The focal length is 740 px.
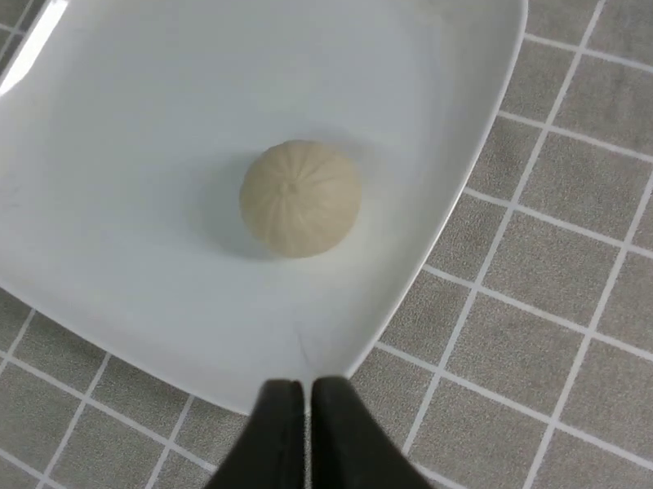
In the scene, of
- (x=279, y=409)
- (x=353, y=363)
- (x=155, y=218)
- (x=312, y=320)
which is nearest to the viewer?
(x=279, y=409)

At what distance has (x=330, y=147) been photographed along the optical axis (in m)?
0.35

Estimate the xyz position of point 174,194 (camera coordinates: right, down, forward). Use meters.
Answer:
(-0.075, -0.025, 0.361)

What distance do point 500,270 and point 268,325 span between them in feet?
0.34

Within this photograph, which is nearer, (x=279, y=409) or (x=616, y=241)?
(x=279, y=409)

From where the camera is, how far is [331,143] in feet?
1.15

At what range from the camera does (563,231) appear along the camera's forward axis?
12.84 inches

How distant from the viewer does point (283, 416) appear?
0.10 metres

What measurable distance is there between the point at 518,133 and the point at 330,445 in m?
0.27

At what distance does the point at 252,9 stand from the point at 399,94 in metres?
0.09

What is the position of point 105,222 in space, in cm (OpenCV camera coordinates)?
(-11.0, -1.1, 36.4)

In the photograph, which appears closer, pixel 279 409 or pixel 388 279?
pixel 279 409

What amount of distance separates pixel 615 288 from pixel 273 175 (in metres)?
0.15

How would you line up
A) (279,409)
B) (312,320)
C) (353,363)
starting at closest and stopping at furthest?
(279,409) < (353,363) < (312,320)

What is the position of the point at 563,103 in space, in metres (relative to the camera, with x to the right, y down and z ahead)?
(0.105, -0.063, 0.341)

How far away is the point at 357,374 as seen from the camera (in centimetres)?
32.6

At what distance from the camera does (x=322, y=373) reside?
12.54 inches

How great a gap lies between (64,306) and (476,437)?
19.9 cm

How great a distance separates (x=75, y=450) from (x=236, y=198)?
14.1cm

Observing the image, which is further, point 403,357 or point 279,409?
point 403,357

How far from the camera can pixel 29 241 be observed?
0.37 meters

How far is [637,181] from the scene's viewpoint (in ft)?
1.07

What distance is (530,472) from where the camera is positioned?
0.997ft
